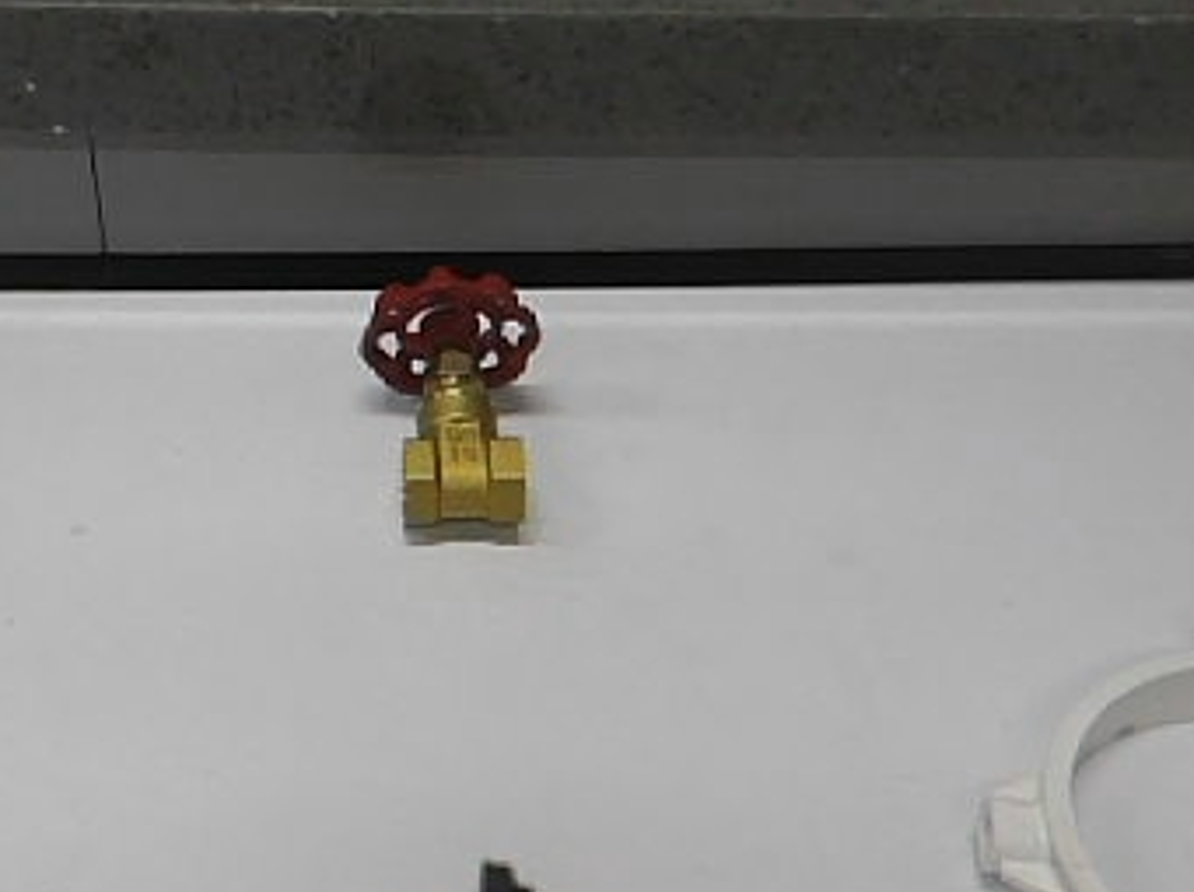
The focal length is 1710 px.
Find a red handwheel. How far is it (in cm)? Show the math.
Pixel: (442, 313)
Edge pixels: (364, 336), (538, 320)
Size in pixels = sqrt((538 - 364)**2 + (336 - 320)**2) = 175 px
Physical size ~ 5.2 cm
Distance = focal length * physical size / size in pixels = 1710 * 5.2 / 175 = 50.8 cm
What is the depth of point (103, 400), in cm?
51.9
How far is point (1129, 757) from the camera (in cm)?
43.1
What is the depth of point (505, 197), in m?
0.554
